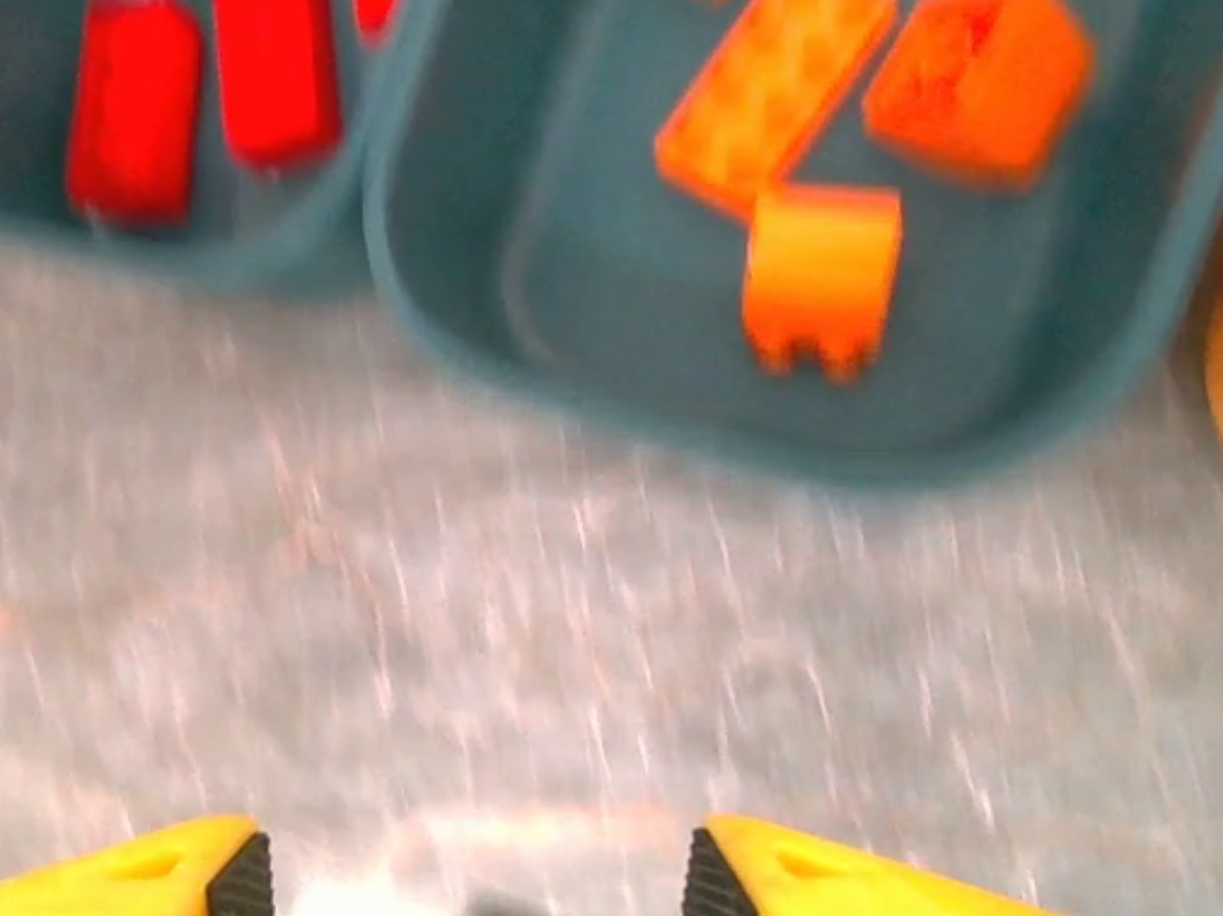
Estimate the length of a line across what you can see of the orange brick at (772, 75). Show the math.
True size ~ 3.4 cm
Opposite edges: (724, 42), (829, 114)
Size in the image = sqrt((829 - 724)**2 + (114 - 42)**2) = 127 px
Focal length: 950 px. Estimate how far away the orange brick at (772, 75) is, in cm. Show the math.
Distance = focal length * true size / size in the image = 950 * 3.4 / 127 = 25.4 cm
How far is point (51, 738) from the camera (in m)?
0.319
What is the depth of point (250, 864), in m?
0.086
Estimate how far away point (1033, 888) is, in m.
0.218
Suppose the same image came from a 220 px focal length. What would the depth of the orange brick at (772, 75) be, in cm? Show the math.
Distance = focal length * true size / size in the image = 220 * 3.4 / 127 = 5.9 cm
